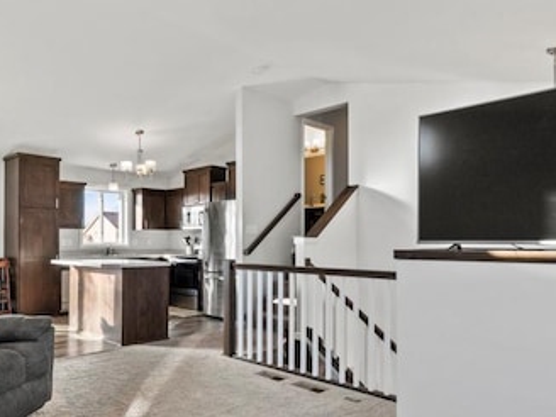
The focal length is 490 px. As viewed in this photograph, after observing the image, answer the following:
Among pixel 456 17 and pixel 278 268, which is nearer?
pixel 456 17

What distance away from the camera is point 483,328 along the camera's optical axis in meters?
2.26

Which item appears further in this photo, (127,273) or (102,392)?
(127,273)

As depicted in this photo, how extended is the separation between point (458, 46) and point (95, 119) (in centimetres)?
428

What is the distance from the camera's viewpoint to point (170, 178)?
907cm

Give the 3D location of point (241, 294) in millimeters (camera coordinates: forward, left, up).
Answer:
(4612, 365, -821)

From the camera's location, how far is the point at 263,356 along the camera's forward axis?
450 cm

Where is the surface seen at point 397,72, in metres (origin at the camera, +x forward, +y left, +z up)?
(4.97, -1.12, 1.30)

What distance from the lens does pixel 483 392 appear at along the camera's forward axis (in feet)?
7.37

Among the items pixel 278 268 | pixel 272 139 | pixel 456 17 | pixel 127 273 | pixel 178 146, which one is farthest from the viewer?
pixel 178 146

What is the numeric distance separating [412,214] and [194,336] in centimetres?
279

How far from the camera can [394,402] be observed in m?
3.32

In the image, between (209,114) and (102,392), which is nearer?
(102,392)

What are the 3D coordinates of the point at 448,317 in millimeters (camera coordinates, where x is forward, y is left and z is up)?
(2377, -787, -522)

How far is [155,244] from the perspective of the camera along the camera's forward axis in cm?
895

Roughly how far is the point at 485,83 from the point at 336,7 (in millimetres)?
2305

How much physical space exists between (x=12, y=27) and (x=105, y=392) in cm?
286

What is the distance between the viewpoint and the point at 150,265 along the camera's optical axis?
17.6 ft

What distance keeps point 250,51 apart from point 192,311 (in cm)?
452

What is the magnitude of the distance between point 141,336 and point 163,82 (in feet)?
8.98

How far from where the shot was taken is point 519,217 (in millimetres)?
2354

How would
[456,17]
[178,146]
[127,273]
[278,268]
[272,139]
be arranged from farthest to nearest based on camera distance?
1. [178,146]
2. [272,139]
3. [127,273]
4. [278,268]
5. [456,17]

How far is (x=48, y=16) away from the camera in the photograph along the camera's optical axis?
3624 mm
